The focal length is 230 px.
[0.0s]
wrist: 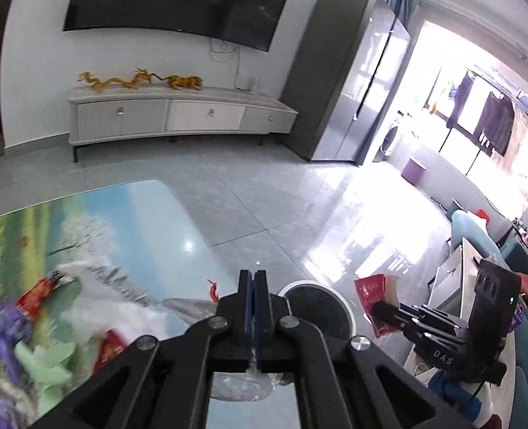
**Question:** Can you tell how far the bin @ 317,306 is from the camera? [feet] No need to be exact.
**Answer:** around 2 feet

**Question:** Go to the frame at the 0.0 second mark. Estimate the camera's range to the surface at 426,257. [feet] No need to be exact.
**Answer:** around 5 feet

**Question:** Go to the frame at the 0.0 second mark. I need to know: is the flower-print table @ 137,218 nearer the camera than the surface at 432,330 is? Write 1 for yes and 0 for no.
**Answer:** 0

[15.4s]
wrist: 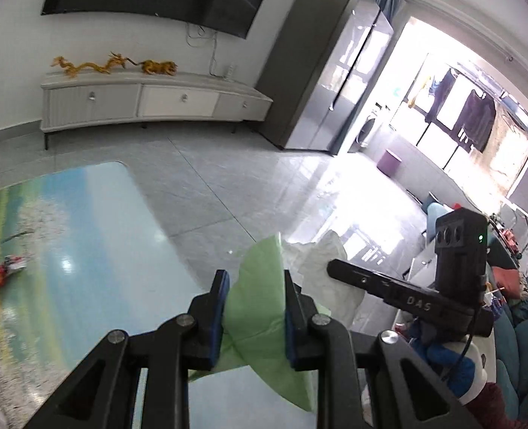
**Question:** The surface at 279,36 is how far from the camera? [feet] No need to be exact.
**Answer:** around 6 feet

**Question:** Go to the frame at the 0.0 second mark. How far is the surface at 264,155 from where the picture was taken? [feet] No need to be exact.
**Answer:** around 6 feet

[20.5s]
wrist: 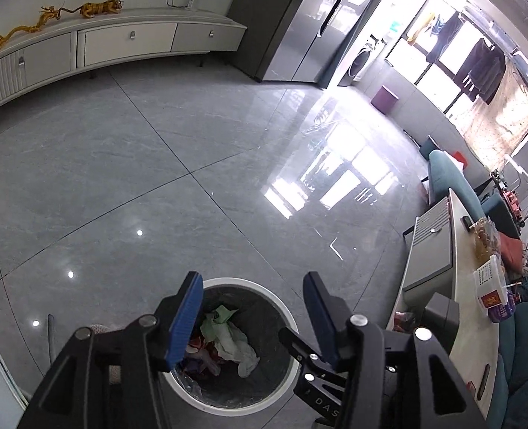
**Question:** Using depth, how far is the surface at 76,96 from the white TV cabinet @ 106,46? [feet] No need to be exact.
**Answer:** around 1 foot

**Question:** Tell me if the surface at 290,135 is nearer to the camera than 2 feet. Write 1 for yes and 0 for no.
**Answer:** 0

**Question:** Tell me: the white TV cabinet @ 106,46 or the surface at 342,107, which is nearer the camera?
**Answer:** the white TV cabinet @ 106,46

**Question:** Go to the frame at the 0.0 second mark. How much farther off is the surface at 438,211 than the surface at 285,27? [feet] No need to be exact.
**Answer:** around 4 feet

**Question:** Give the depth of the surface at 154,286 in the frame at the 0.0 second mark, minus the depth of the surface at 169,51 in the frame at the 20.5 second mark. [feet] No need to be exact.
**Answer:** -3 feet

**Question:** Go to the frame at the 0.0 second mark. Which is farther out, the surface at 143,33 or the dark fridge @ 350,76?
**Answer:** the dark fridge @ 350,76

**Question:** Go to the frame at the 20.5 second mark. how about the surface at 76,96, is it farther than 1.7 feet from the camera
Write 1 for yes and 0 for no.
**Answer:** 1

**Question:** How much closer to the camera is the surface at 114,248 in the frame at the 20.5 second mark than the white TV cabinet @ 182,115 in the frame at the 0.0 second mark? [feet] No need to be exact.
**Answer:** 3 feet

